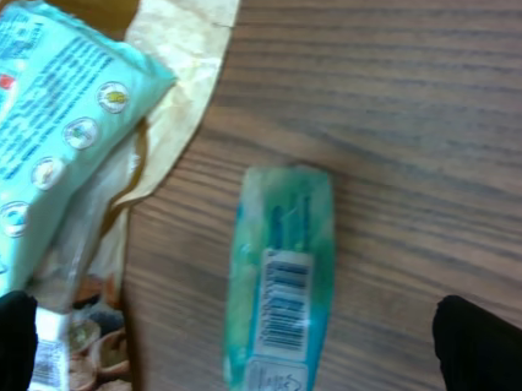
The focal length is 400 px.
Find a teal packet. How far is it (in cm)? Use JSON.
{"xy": [282, 266], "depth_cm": 12.4}
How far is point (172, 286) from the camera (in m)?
0.18
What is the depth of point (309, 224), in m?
0.12
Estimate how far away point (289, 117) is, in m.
0.17
